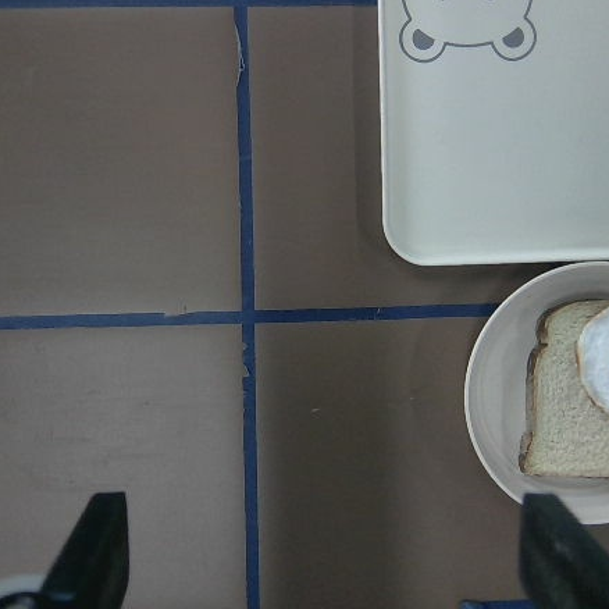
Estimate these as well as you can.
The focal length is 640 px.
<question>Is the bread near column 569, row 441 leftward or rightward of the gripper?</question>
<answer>Going by the photo, right.</answer>
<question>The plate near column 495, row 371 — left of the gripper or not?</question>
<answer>nope</answer>
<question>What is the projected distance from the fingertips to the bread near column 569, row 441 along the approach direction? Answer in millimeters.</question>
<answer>Around 319 mm forward.</answer>
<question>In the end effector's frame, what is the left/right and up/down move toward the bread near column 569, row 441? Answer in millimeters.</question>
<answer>It's 212 mm right and 103 mm down.</answer>
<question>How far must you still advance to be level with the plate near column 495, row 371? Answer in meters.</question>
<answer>Still 0.335 m.</answer>
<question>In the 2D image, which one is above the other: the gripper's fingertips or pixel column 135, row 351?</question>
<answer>In the 2D image, pixel column 135, row 351 is above the gripper's fingertips.</answer>
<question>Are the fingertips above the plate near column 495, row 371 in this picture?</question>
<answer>Nope.</answer>
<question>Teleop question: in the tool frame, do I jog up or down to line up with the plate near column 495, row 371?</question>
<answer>Move the gripper down.</answer>
